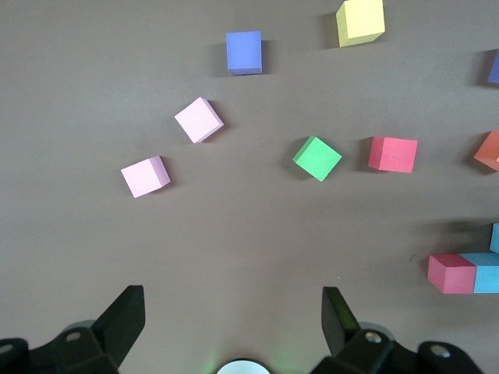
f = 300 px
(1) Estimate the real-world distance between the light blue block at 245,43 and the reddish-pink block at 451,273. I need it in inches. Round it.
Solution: 23 inches
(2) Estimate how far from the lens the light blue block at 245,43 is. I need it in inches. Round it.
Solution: 20 inches
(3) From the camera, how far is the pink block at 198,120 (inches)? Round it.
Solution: 22 inches
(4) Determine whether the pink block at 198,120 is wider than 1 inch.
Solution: yes
